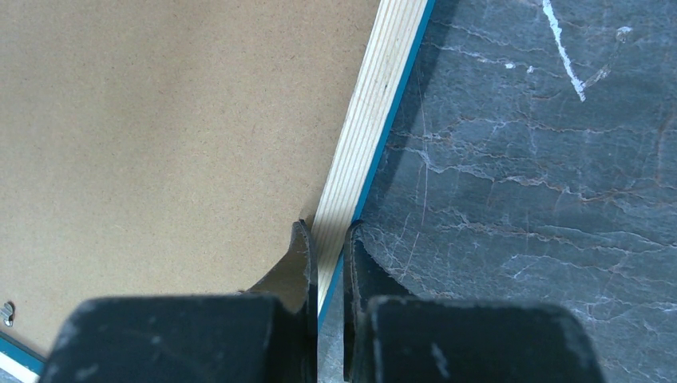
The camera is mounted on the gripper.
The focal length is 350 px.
(1) Camera-wise, point (x=263, y=254) or the wood edging seen at (x=367, y=136), which is closer?
Solution: wood edging seen at (x=367, y=136)
(2) How much is the distance from the wood edging seen at (x=367, y=136) to point (x=451, y=215) (cm)?
Solution: 5.0
(3) Tell me the depth offset from point (x=451, y=215) to point (x=21, y=358). Give it in cm.
Solution: 8.9
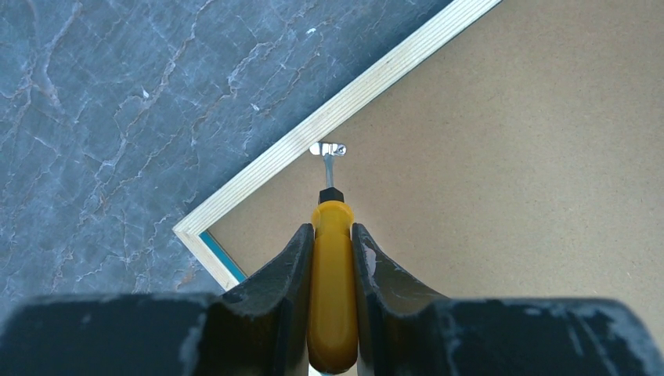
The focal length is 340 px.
(4) Camera-wise, point (x=642, y=295) or point (x=598, y=66), which is closer?
Solution: point (x=598, y=66)
(5) How much is the distance from point (x=476, y=133) to the wood edging seen at (x=314, y=130) (cm)?
Solution: 9.5
(6) Tell me the depth offset from point (x=256, y=282) to the wood edging seen at (x=314, y=130). Give it in cm.
Solution: 12.0
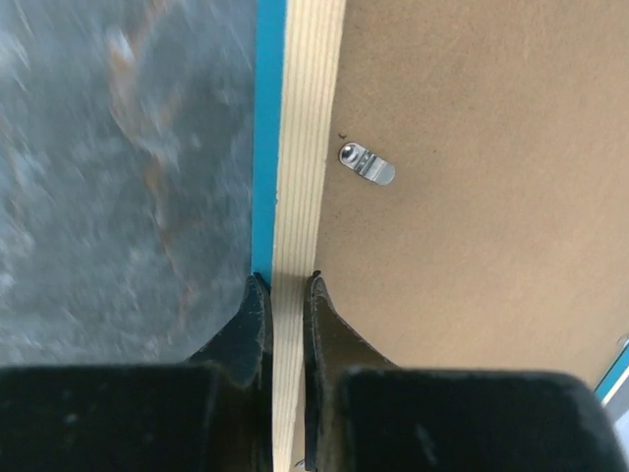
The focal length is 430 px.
(7) Camera-wise, point (x=39, y=56) or the wood edging seen at (x=308, y=147), which is closer?
Solution: point (x=39, y=56)
(8) How much is the distance from the wood edging seen at (x=308, y=147) to point (x=423, y=323) (cm)?
Solution: 12.7
(9) Tell me the depth offset from point (x=577, y=96) to point (x=608, y=216). Give it in cm.
Solution: 6.1
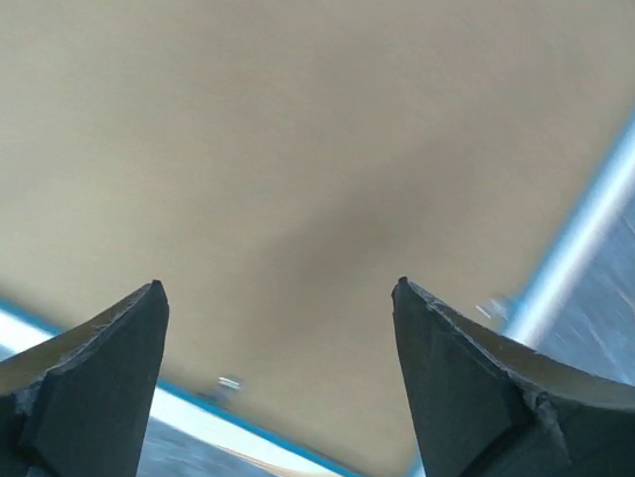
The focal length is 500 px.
(10) How much is the distance from point (x=146, y=252) to point (x=214, y=240) (cm)?
Solution: 3.3
